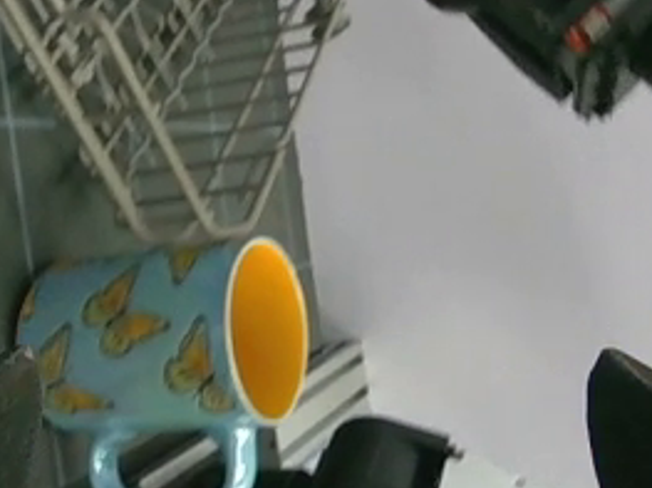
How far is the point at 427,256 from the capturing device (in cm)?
83.1

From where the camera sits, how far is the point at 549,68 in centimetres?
39.3

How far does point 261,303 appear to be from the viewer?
0.478m

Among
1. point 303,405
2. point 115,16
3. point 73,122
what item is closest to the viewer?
point 73,122

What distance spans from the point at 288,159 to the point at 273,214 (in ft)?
0.194

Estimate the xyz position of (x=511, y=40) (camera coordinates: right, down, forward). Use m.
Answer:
(0.077, -0.084, 0.401)

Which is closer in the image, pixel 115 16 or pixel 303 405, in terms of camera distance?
pixel 115 16

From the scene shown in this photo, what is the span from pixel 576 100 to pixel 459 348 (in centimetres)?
46.3

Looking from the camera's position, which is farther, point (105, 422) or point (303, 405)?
point (303, 405)

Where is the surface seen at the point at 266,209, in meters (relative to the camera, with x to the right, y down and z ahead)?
(-0.044, -0.026, 0.731)

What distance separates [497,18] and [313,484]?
273 mm

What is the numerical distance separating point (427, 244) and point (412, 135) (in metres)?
0.093

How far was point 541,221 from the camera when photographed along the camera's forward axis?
79.4cm

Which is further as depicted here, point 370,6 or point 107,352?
point 370,6

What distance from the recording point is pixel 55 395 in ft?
1.456

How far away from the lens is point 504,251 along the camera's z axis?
80.8cm

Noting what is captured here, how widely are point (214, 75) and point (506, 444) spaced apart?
0.408 m

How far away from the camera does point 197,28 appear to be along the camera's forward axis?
0.635 m

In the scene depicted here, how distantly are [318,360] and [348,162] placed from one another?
17.4cm

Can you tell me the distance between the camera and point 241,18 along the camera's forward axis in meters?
0.696

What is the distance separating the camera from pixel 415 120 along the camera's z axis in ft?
2.678

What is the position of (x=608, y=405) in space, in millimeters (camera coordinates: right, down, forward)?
(40, 23, 138)

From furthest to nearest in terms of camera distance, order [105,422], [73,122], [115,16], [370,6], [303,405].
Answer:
[370,6] > [303,405] > [115,16] > [105,422] > [73,122]
